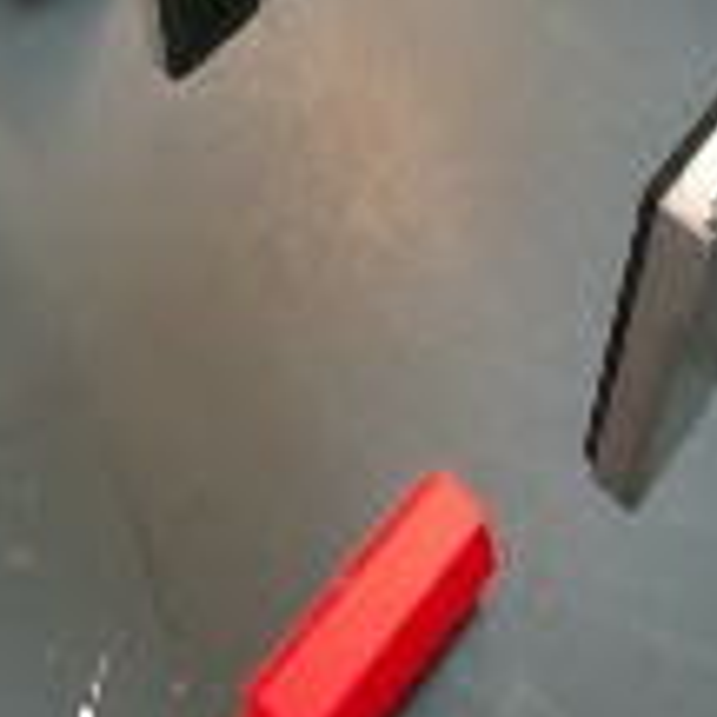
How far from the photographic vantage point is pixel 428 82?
0.300m

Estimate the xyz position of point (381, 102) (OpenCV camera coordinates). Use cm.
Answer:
(0.7, -5.4, 29.5)

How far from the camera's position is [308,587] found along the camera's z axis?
23.1 centimetres

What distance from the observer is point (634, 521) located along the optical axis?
243mm

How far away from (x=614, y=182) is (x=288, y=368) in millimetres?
101

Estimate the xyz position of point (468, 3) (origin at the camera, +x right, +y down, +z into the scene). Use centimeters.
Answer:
(3.3, -8.0, 31.5)

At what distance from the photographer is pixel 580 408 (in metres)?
0.256

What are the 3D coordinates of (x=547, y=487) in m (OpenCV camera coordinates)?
(0.045, 0.023, 0.245)

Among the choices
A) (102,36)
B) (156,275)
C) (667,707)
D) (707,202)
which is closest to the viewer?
(707,202)

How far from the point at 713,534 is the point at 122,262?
154mm

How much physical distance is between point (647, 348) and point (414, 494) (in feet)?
0.371

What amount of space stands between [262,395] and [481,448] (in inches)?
2.12

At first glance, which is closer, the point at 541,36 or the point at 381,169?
the point at 381,169

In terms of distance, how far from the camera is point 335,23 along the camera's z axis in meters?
0.308

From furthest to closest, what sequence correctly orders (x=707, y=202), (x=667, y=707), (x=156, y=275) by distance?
(x=156, y=275)
(x=667, y=707)
(x=707, y=202)

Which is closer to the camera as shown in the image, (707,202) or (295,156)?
(707,202)

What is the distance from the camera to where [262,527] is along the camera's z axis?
23.7cm

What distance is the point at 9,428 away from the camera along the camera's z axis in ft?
0.800

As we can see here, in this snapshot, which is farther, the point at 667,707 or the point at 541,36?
the point at 541,36

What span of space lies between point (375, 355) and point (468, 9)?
0.324ft

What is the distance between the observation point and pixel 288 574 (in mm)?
232

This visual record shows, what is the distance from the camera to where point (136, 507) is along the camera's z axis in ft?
0.778

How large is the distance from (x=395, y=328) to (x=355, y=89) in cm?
6.3
